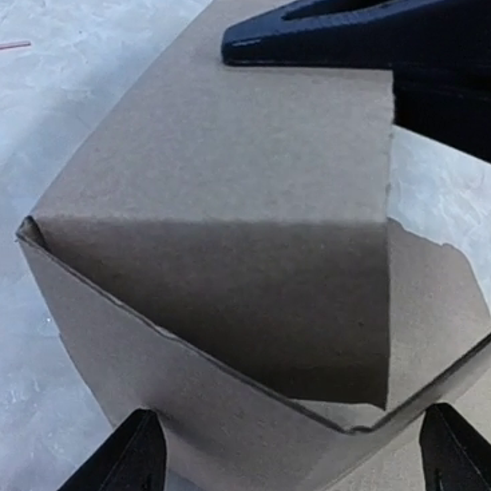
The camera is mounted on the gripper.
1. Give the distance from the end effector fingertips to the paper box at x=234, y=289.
The paper box at x=234, y=289 is 4.6 cm away.
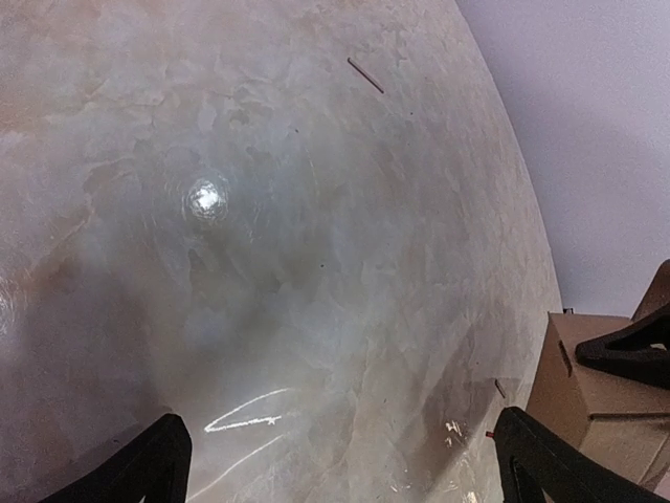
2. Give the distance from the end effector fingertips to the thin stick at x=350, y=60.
The thin stick at x=350, y=60 is 20.7 cm away.
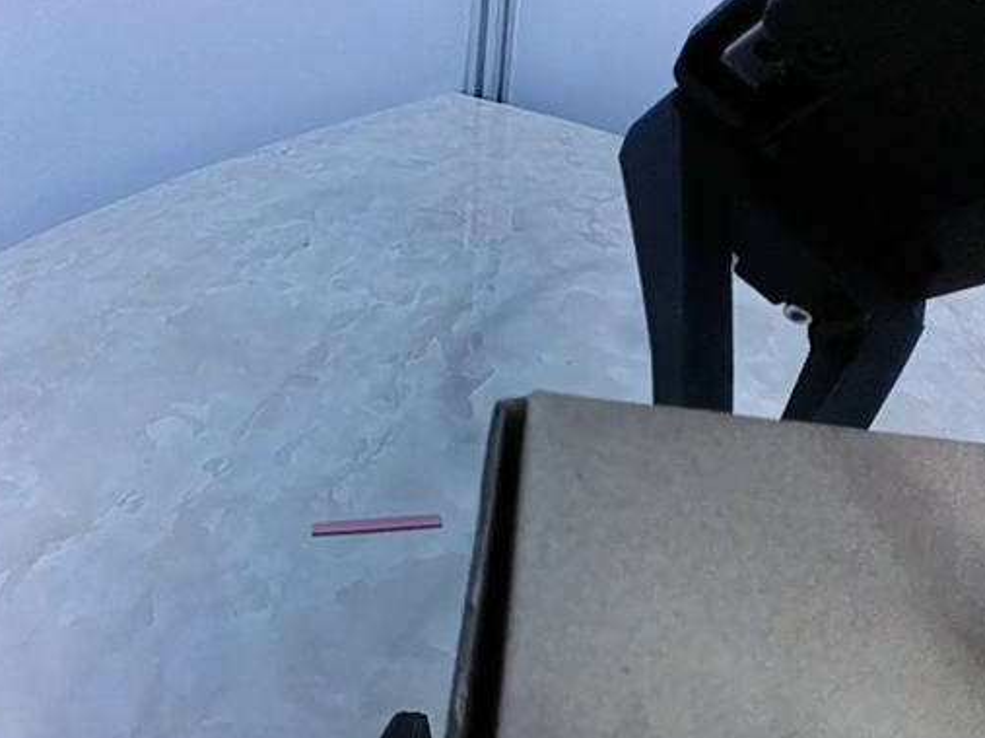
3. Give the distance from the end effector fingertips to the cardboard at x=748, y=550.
The cardboard at x=748, y=550 is 5.2 cm away.
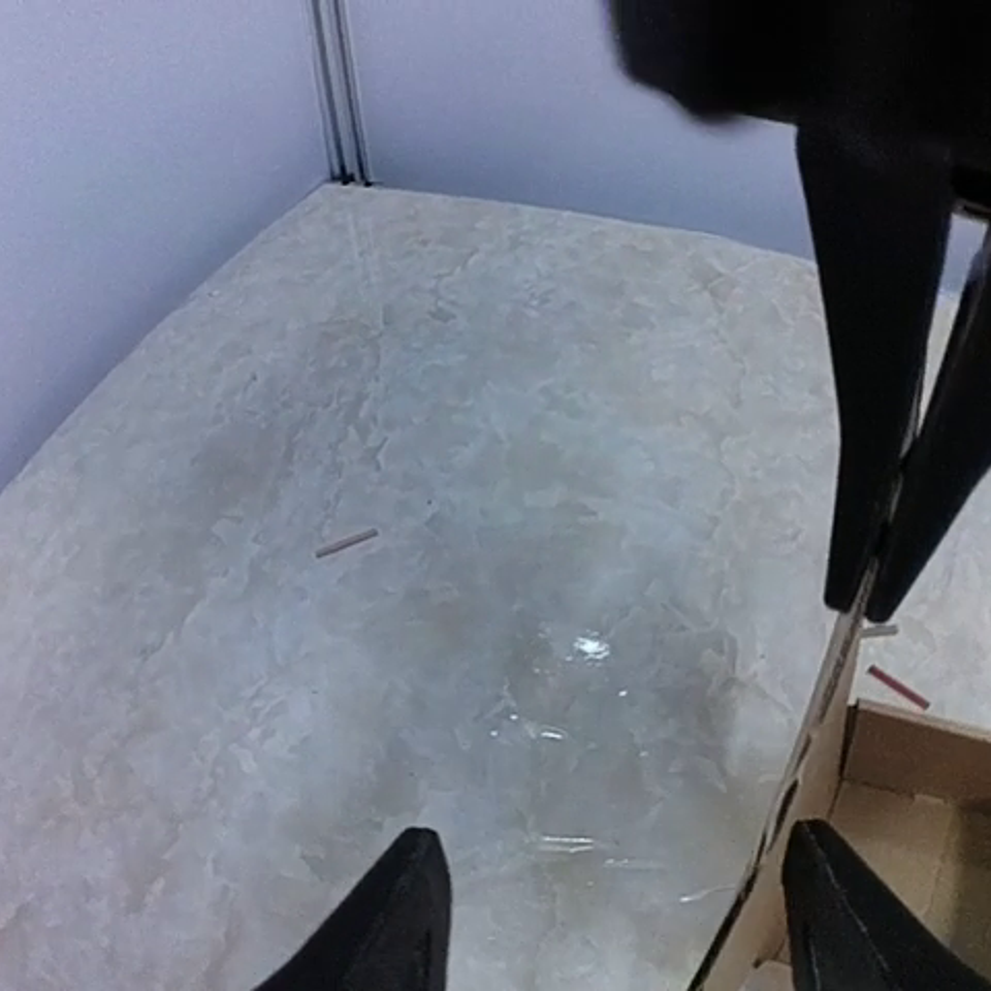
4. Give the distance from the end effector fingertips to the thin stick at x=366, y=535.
The thin stick at x=366, y=535 is 31.4 cm away.
